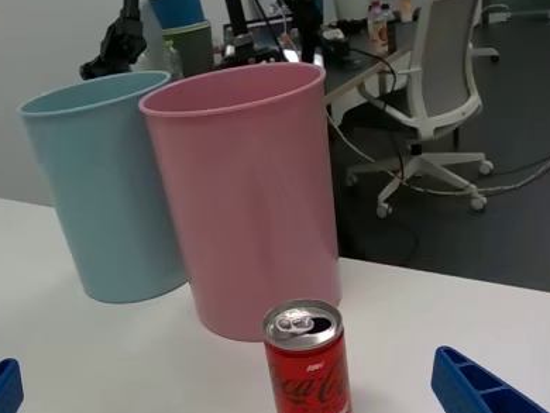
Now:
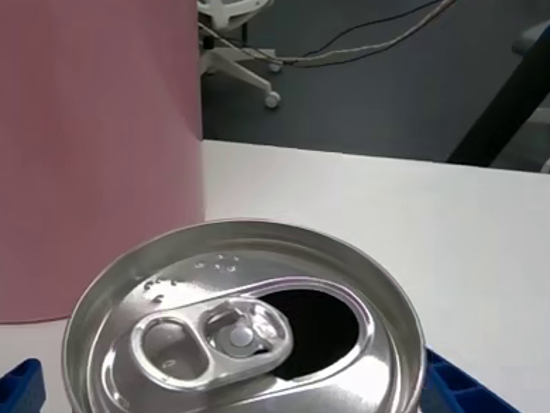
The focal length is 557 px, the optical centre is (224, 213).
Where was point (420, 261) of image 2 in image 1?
[442, 333]
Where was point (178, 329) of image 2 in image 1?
[285, 320]
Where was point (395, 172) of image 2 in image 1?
[453, 285]
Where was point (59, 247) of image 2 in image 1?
[264, 307]
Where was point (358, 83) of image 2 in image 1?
out of view
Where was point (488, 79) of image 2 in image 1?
out of view
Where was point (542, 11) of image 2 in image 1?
out of view
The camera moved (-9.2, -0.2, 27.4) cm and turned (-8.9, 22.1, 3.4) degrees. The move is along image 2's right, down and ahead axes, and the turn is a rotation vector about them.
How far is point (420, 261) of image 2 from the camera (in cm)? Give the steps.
Match in image 1: (442, 333)
Lens distortion: small
Corrected for the turn = (442, 333) rotated by (8.9, -22.1, -3.4) degrees = (218, 233)
Disparity in x = 218 − 420 = -202 px
Pixels from centre = 218 − 224 = -6 px
Depth = (focal length × move right − pixels from centre × move ahead) / disparity = (557 × (-9.2) − (-6) × 27.4) / (-202) = (-5124.4 − (-164.4)) / (-202) = -4960 / (-202) = 24.6 cm
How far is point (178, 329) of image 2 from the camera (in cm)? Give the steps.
Match in image 1: (285, 320)
Lens distortion: small
Corrected for the turn = (285, 320) rotated by (8.9, -22.1, -3.4) degrees = (70, 236)
Disparity in x = 70 − 178 = -108 px
Pixels from centre = 70 − 224 = -154 px
Depth = (focal length × move right − pixels from centre × move ahead) / disparity = (557 × (-9.2) − (-154) × 27.4) / (-108) = (-5124.4 − (-4219.6)) / (-108) = -904.8 / (-108) = 8.4 cm
